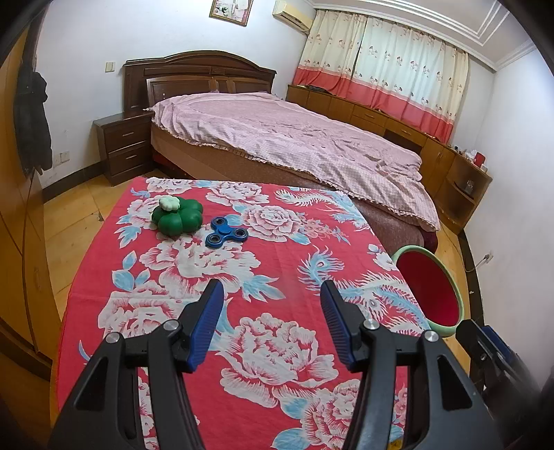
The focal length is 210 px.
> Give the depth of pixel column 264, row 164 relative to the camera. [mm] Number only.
911
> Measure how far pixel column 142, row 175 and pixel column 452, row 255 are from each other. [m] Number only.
2.785
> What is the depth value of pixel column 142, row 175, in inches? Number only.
57.3
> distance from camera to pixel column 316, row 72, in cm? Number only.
266.5
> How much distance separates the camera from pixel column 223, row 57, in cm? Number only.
169.3
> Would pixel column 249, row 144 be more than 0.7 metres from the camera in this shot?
Yes
